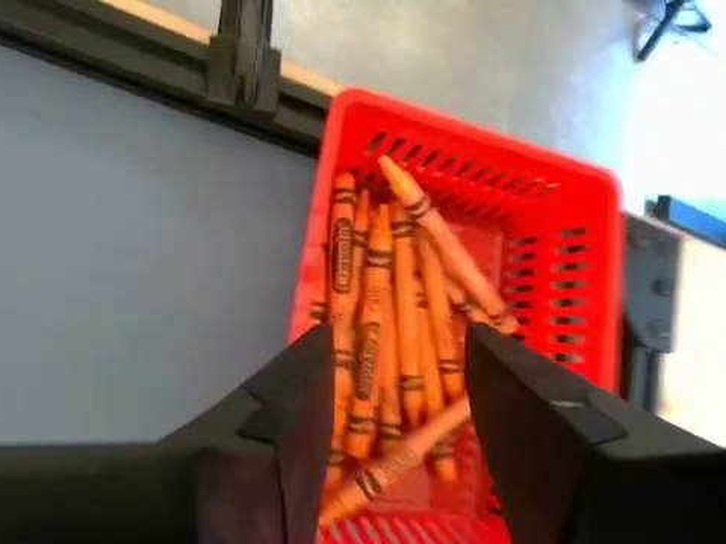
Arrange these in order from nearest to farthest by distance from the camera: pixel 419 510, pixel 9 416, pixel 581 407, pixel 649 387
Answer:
1. pixel 581 407
2. pixel 9 416
3. pixel 419 510
4. pixel 649 387

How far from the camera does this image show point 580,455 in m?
0.061

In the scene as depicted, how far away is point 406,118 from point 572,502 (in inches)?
4.75

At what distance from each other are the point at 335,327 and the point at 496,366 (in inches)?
3.55

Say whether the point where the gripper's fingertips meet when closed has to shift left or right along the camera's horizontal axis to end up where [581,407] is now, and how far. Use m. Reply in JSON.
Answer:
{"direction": "right", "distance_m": 0.022}

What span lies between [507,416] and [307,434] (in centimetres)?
3.4

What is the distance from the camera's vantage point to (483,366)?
92mm

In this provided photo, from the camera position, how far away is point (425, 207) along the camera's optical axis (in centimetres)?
17.9

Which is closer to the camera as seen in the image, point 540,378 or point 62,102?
point 540,378

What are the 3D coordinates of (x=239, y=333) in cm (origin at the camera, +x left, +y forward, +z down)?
(4.6, 18.3, 2.3)

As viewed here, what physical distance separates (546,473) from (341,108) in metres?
0.116

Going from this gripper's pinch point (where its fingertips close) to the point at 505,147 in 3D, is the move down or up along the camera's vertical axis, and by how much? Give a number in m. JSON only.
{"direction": "up", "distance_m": 0.060}

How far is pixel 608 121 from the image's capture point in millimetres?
1384

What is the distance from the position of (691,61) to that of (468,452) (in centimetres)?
187.2

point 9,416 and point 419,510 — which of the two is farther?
point 419,510

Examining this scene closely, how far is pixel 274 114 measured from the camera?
0.586ft

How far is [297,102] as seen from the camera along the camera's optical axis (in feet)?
0.617

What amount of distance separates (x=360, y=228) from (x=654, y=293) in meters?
0.156

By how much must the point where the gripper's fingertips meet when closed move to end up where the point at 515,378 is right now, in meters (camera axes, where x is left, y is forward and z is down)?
(-0.016, -0.031, -0.001)

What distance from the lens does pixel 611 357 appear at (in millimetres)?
173

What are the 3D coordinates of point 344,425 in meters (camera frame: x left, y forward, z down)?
(0.007, 0.169, 0.053)

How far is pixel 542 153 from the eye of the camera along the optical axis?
0.172 metres

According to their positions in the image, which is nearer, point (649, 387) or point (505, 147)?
point (505, 147)

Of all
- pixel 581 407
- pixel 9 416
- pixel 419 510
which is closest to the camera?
pixel 581 407

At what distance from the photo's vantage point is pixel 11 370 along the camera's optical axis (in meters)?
0.155

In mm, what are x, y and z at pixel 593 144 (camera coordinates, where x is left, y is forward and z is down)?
(-631, 1349, -350)

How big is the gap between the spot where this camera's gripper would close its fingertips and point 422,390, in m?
0.077
